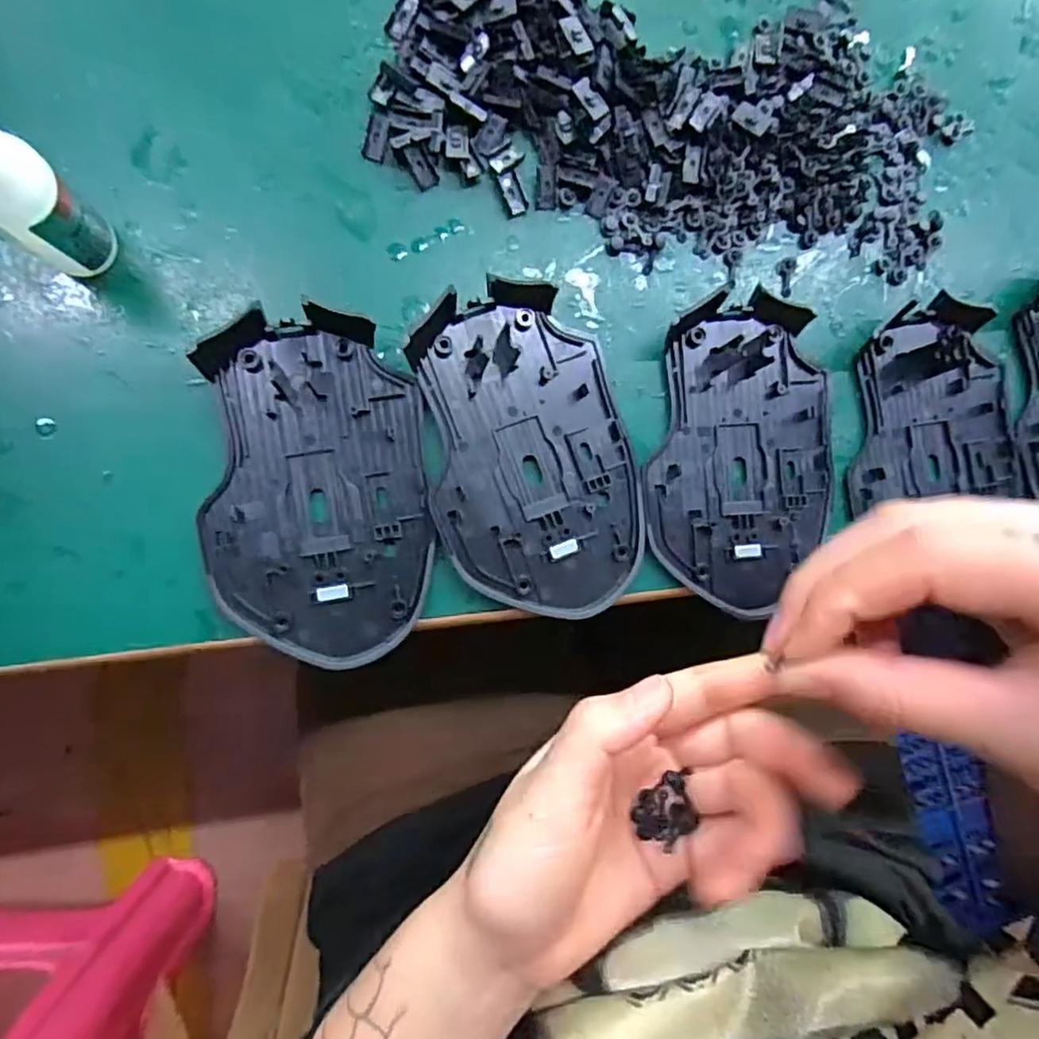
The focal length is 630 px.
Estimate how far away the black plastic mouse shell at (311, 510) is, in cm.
21.0
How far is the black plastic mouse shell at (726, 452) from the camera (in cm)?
23.4
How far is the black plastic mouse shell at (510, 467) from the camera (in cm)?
22.2
